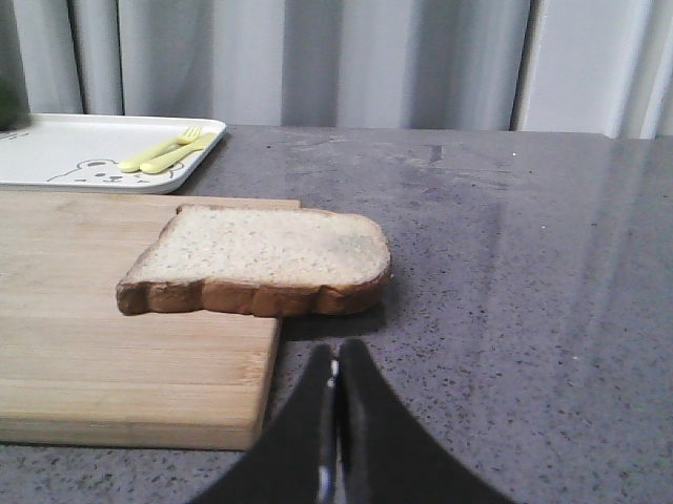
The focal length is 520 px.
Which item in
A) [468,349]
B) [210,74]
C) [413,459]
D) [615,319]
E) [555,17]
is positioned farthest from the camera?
[210,74]

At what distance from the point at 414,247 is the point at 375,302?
10.9cm

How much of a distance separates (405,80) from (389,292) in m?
0.48

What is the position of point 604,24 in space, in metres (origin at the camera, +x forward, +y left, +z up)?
(0.662, -0.344, 0.273)

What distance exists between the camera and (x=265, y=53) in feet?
2.34

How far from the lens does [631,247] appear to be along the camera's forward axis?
38.7cm

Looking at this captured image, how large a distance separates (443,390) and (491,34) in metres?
0.59

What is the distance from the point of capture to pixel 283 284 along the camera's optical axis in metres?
0.26

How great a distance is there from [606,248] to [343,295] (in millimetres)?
234

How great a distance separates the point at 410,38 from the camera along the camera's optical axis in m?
0.70

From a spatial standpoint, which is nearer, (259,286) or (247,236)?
(259,286)

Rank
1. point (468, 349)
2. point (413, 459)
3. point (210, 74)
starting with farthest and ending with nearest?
point (210, 74), point (468, 349), point (413, 459)

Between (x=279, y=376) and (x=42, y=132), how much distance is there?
1.773 ft

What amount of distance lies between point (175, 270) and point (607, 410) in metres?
0.22

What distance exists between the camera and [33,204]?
390 mm

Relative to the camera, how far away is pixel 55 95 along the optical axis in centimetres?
71.5

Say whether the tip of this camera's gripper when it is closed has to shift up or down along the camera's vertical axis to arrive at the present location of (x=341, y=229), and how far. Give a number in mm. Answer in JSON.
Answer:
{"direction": "up", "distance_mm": 39}

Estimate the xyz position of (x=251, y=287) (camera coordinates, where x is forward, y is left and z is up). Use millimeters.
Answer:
(257, 40, -24)

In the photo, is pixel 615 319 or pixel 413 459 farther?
pixel 615 319

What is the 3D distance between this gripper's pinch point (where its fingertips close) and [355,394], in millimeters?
28

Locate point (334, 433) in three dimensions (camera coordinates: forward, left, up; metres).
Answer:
(0.082, 0.000, -0.031)

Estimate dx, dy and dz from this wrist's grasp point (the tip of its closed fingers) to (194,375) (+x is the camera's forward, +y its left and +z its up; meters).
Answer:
(0.104, 0.062, -0.026)

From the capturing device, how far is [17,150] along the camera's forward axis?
561 mm

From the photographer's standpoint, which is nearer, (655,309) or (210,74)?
(655,309)

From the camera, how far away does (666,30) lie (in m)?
0.65

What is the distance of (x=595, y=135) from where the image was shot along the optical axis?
70.5cm

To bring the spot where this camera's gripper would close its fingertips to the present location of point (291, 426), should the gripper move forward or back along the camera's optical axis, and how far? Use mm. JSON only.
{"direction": "back", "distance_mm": 37}
